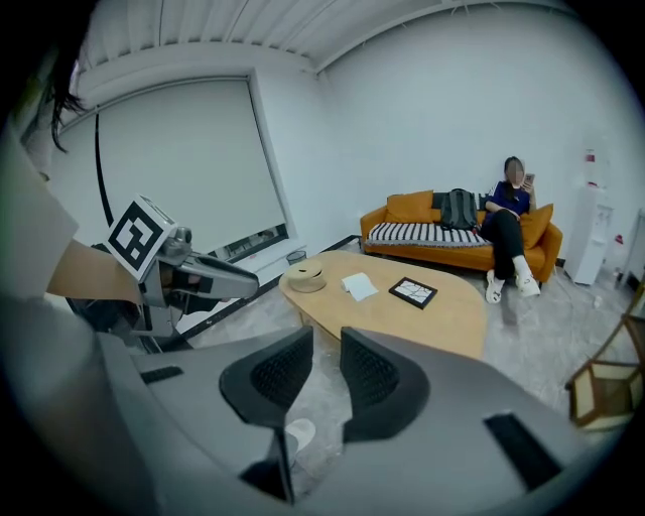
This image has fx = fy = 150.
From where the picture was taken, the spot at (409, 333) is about 38.4 cm away.
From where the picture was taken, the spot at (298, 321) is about 109.8 cm away.
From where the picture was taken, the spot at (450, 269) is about 106.1 cm away.
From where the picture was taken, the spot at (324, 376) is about 69.2 cm away.
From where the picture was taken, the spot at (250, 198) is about 145.1 cm away.
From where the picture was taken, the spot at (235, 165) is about 128.1 cm away.
